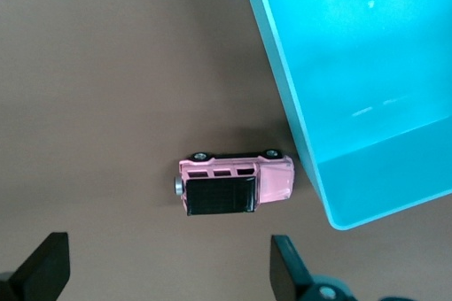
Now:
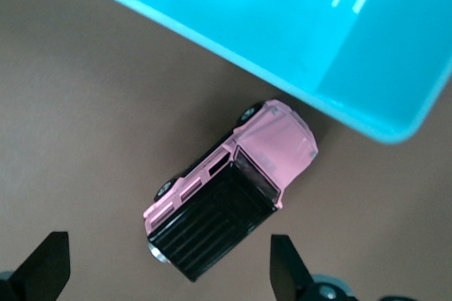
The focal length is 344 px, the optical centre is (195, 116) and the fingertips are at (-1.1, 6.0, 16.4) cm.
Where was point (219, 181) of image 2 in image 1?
[242, 181]
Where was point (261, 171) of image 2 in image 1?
[259, 188]
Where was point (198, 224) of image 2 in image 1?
[215, 192]
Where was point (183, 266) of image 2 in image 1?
[190, 204]
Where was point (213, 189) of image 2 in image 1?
[235, 183]
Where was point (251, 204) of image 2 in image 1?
[245, 202]
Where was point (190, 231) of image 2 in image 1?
[208, 192]
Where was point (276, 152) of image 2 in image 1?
[272, 184]
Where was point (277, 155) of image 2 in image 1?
[272, 186]
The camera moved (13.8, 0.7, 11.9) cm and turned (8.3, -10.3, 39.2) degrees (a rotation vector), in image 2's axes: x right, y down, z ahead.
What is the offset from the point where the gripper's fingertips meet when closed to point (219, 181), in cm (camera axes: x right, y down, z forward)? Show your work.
In image 1: (242, 181)
Lens distortion: small
With the camera's turn undone = (242, 181) rotated by (-8.3, 10.3, -39.2) degrees = (356, 165)
Parallax in x = 356 - 219 = 137 px
Pixels from centre = 356 - 195 = 161 px
Depth = (focal length * move right - pixels from centre * move ahead) / parallax = (344 * 13.8 - 161 * 11.9) / 137 = (4747.2 - 1915.9) / 137 = 2831.3 / 137 = 20.7 cm
Right of the camera = (x - centre x) * depth / focal length = (219 - 195) * 20.7 / 344 = 1.4 cm
Down from the camera = (y - centre y) * depth / focal length = (181 - 116) * 20.7 / 344 = 3.9 cm
Offset = (right, down, depth) - fingertips = (1.4, 3.9, 20.7) - (-1.1, 6.0, 16.4) = (2.5, -2.1, 4.3) cm
If I closed now, would that point be between the fingertips? no
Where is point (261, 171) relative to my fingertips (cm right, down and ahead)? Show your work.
In image 1: (259, 188)
Lens distortion: small
With the camera's turn undone = (259, 188) rotated by (-8.3, 10.3, -39.2) degrees = (377, 159)
Parallax in x = 377 - 261 = 116 px
Pixels from centre = 377 - 195 = 182 px
Depth = (focal length * move right - pixels from centre * move ahead) / parallax = (344 * 13.8 - 182 * 11.9) / 116 = (4747.2 - 2165.8) / 116 = 2581.4 / 116 = 22.3 cm
Right of the camera = (x - centre x) * depth / focal length = (261 - 195) * 22.3 / 344 = 4.3 cm
Down from the camera = (y - centre y) * depth / focal length = (171 - 116) * 22.3 / 344 = 3.6 cm
Offset = (right, down, depth) - fingertips = (4.3, 3.6, 22.3) - (-1.1, 6.0, 16.4) = (5.4, -2.4, 5.9) cm
If I closed now, would that point be between the fingertips? no
